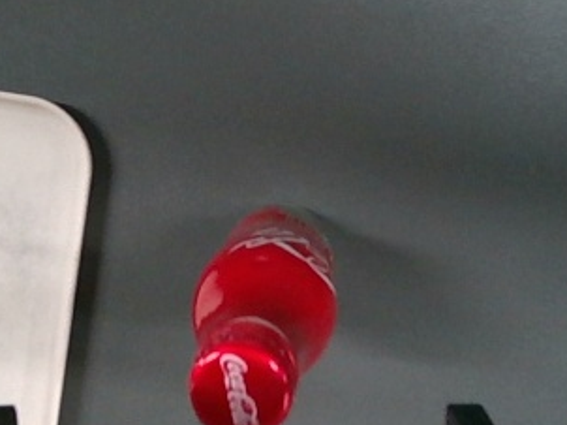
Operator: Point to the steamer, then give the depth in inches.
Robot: I can't tell, because I don't see any steamer.
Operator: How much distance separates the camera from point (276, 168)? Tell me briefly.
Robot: Point (276, 168) lies at roughly 14.2 in from the camera.
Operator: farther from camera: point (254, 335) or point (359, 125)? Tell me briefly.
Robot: When point (254, 335) and point (359, 125) are compared by camera distance, the farther is point (359, 125).
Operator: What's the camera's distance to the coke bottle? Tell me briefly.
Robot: The coke bottle has a depth from the camera of 7.3 in.
